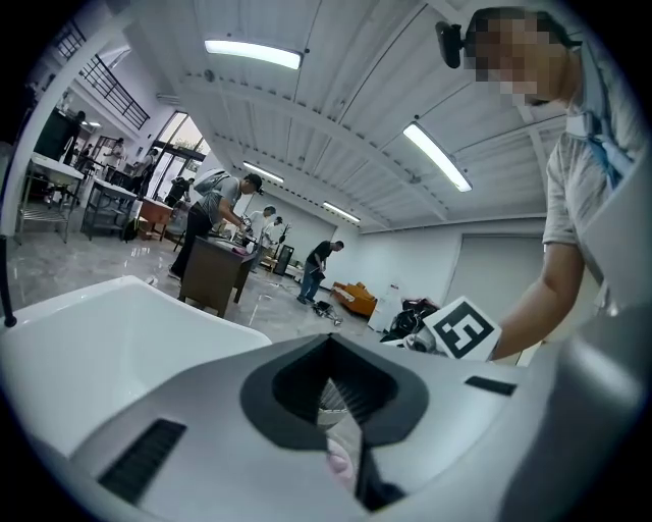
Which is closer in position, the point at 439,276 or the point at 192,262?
the point at 192,262

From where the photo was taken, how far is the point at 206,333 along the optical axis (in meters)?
0.517

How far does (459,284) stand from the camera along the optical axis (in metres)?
2.253

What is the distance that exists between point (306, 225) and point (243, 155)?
2840 mm

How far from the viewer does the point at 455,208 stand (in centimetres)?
239.0

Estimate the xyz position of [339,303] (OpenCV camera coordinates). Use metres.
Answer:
(0.407, 1.348, 4.603)

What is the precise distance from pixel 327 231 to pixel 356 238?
3.457 ft

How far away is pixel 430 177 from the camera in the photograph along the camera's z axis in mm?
2063

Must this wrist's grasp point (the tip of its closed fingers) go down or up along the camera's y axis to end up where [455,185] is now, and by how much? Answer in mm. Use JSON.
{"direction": "up", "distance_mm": 1039}

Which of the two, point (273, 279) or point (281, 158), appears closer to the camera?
point (281, 158)

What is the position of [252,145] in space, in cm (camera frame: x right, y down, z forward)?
(-179.0, -275.5, 299.2)

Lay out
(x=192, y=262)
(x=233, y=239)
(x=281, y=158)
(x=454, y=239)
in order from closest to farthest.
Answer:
1. (x=192, y=262)
2. (x=454, y=239)
3. (x=281, y=158)
4. (x=233, y=239)

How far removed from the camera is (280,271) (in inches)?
197.21

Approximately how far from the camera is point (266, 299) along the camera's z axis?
2.559 meters

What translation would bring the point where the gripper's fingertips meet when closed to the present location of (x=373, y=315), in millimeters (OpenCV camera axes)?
(1109, 1287, 3353)

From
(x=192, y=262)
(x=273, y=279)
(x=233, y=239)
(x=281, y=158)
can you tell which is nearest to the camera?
(x=192, y=262)

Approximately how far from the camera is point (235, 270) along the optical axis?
1231 mm

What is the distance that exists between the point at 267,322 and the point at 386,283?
3161mm

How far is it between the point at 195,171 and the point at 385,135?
6295 millimetres

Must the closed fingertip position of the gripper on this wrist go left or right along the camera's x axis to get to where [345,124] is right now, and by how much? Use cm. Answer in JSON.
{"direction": "right", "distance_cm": 27.0}

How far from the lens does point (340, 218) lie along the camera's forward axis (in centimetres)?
522.5

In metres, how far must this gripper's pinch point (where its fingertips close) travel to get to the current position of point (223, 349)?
0.703

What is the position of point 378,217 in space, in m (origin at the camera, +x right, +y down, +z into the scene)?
(1.528, -1.232, 4.314)

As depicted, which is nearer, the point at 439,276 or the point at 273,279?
the point at 439,276

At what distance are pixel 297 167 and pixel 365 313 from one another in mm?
4092

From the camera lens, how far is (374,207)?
402.2 cm

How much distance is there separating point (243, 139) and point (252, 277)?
332.2 centimetres
